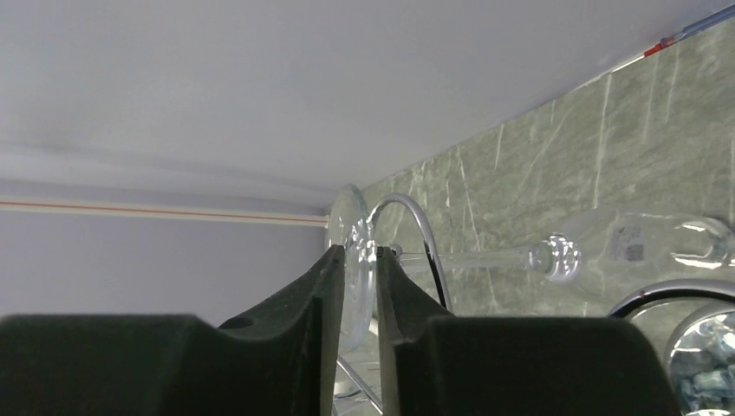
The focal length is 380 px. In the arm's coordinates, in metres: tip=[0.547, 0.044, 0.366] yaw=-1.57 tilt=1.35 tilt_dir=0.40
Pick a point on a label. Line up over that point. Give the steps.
Label: pixel (626, 242)
Where the gripper would land: (720, 279)
Error right in the picture ≈ -0.070 m
Error up in the picture ≈ 0.041 m
Picture right, in the arm's axes = (cos(yaw), sin(yaw)) = (cos(-1.57), sin(-1.57)) = (0.001, -1.000)
Picture up, in the arm's axes = (-sin(yaw), cos(yaw)) = (1.000, 0.001)
Move = error right × picture right + error up × picture up = -0.070 × (0.001, -1.000) + 0.041 × (1.000, 0.001) = (0.041, 0.070) m
New position = tip + move = (0.547, 0.044) + (0.041, 0.070) = (0.588, 0.114) m
Distance to move = √(0.041² + 0.070²) = 0.081 m
Lined up before moving (within 0.02 m)? 0.081 ≥ 0.02, so no
